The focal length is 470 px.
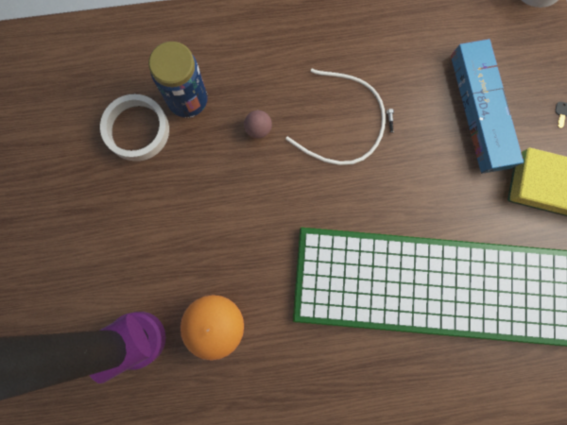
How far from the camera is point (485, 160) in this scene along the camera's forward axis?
0.67m

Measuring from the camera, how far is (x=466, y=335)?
64.0 cm

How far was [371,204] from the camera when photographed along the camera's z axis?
0.68 metres

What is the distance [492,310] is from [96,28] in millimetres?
704

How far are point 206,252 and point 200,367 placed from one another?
15.6 centimetres

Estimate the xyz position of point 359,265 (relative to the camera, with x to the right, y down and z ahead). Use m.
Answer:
(0.104, 0.073, 0.650)

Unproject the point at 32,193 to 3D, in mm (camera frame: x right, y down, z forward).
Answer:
(-361, -28, 666)

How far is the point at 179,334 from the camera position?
2.109 feet

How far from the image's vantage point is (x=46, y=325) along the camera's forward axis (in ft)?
2.10

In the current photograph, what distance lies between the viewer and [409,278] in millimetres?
646

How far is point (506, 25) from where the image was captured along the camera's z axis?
725 millimetres

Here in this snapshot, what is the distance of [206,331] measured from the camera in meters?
0.57

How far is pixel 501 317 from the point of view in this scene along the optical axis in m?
0.64

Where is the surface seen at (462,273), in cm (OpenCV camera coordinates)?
(24.5, 8.4, 65.2)
